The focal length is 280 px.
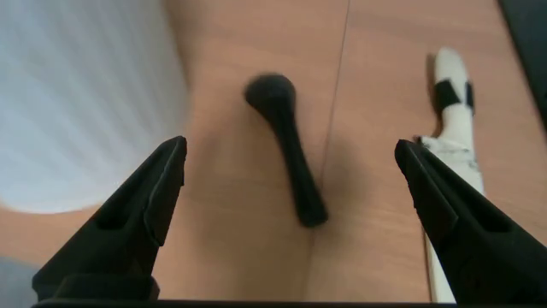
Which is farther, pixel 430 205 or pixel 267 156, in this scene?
pixel 267 156

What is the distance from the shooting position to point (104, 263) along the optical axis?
64 mm

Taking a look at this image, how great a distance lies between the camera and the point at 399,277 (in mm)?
190

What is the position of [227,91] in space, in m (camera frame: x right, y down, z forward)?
(-0.043, -0.058, 0.268)

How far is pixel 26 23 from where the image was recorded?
0.375 ft

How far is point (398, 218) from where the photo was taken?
0.703 feet

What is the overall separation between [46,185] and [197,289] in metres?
0.112

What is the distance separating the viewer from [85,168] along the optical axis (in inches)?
6.96

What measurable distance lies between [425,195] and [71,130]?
0.586ft

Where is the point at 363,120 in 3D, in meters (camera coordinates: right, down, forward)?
(0.089, -0.032, 0.273)

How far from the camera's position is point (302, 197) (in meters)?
0.207

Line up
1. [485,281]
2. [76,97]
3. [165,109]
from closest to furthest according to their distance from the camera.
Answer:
[485,281]
[76,97]
[165,109]

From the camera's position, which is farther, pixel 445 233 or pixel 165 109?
pixel 165 109

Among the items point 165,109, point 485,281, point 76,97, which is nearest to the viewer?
point 485,281

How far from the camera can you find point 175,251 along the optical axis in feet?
0.624

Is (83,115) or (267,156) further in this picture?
(267,156)

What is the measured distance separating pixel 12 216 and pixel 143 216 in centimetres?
18.3

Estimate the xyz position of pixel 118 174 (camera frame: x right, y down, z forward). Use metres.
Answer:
(-0.111, 0.015, 0.202)

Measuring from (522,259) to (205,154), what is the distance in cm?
20.5

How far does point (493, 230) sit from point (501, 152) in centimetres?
24.4

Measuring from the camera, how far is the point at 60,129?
150mm

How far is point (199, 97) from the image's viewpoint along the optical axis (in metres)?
0.262

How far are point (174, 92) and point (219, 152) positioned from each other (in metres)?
0.059
